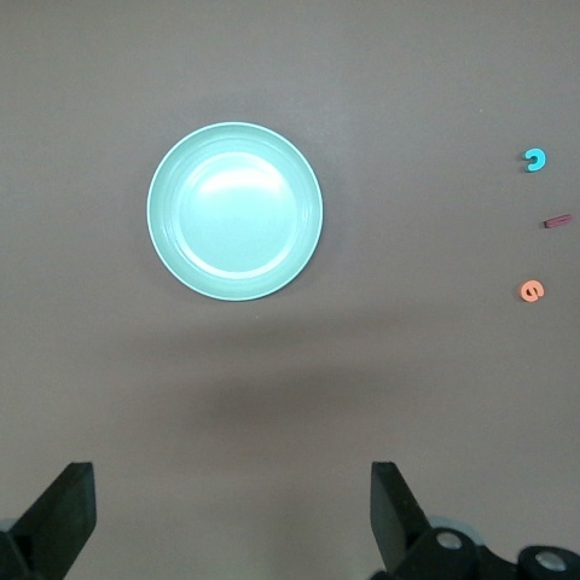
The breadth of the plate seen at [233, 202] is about 19.5 cm.
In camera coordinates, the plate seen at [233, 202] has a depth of 53.9 cm.
